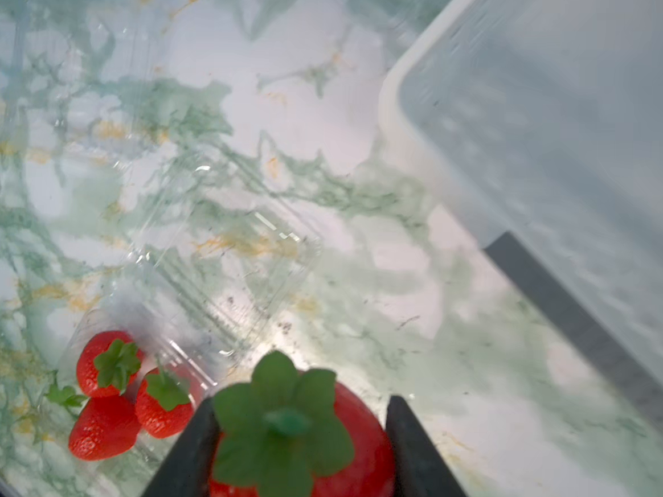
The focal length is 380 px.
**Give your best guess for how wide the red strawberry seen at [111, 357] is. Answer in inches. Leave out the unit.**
1.4

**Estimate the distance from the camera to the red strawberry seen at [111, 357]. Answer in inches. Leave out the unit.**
9.7

